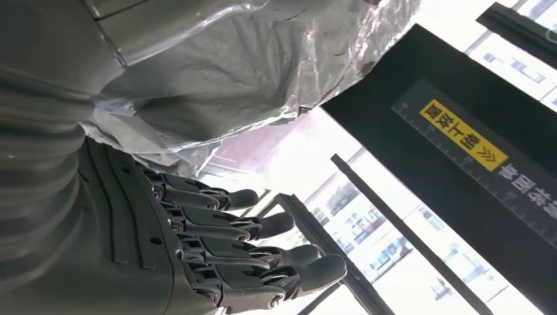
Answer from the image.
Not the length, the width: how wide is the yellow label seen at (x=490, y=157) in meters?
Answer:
0.021
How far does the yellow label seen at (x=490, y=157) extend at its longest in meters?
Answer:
0.085
